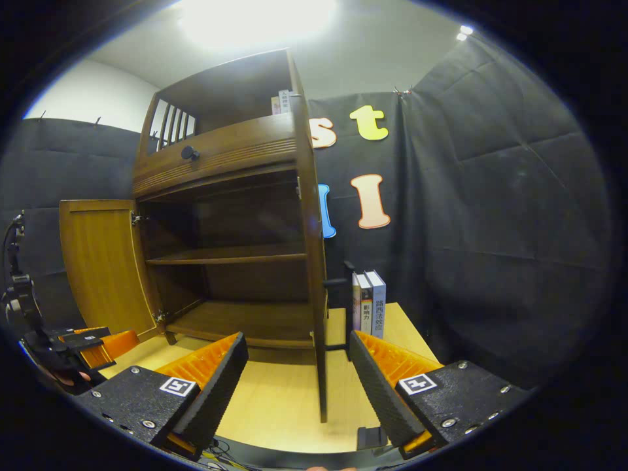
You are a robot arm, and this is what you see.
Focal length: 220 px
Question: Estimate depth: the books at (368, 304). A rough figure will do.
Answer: 0.53m

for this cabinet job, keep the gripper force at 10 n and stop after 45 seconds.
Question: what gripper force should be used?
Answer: 10 n

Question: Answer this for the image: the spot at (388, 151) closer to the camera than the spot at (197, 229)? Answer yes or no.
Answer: no

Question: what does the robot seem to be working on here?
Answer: opening or closing a cabinet door

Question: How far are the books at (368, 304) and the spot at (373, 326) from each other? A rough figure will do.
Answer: 0.08m

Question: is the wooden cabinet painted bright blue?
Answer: no, it's a brown wood color.

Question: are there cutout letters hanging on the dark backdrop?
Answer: yes, a few colorful letters are hanging on it.

